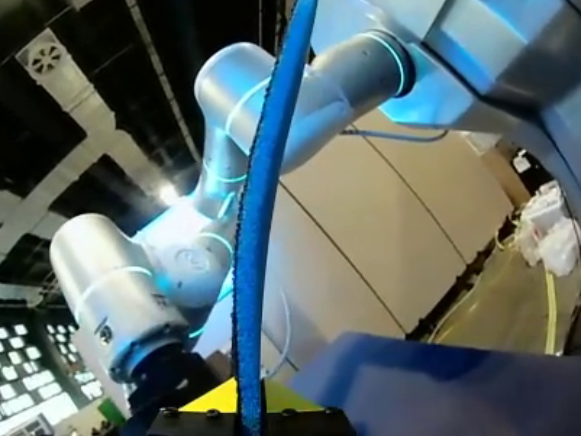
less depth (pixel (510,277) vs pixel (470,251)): Pixel (510,277).
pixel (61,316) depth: 18.5 feet.
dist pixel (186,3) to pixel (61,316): 23.6 feet.
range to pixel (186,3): 11.3 feet.
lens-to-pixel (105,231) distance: 1.0 feet.
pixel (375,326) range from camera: 6.9 feet.
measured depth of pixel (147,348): 0.7 feet.
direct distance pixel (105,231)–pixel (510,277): 7.6 feet.
